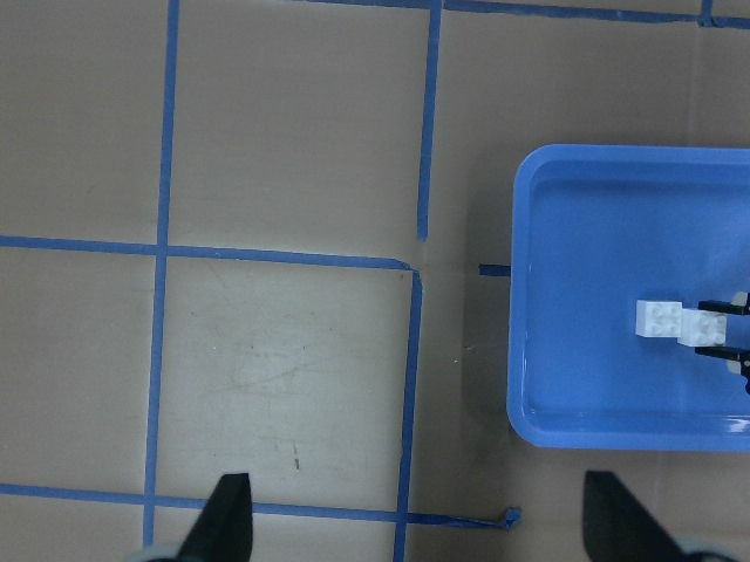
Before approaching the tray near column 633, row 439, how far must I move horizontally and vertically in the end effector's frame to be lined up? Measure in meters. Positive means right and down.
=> 0.213, 0.118
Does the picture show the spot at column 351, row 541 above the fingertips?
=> no
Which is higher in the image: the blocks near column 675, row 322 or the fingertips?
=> the blocks near column 675, row 322
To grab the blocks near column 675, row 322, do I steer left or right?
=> right
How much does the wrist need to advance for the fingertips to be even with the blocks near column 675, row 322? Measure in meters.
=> 0.327
